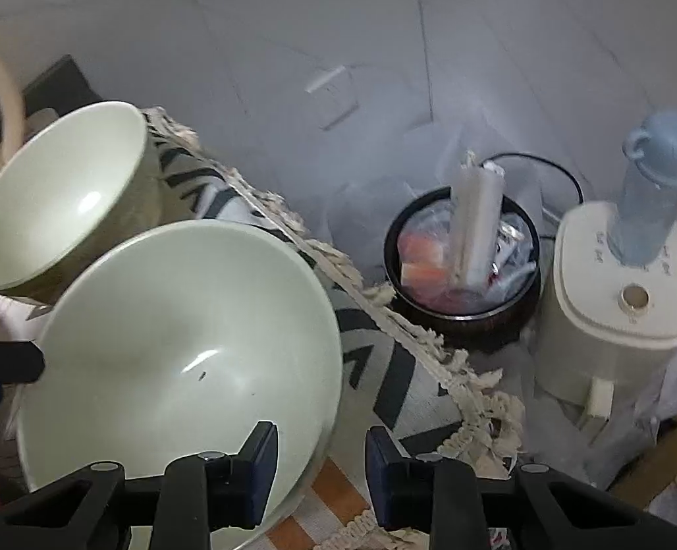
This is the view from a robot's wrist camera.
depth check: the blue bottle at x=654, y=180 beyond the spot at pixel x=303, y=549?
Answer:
yes
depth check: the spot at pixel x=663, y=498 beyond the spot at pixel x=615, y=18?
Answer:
no
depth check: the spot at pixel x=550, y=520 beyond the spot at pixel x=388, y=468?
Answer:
no
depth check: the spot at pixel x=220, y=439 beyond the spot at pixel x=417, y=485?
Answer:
yes
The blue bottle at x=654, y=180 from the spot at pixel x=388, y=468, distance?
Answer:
16.9 inches
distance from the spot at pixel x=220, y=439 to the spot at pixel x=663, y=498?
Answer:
19.5 inches
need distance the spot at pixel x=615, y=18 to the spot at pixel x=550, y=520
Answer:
26.1 inches
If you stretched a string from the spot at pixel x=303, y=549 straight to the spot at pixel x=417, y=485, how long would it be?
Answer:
5.5 inches
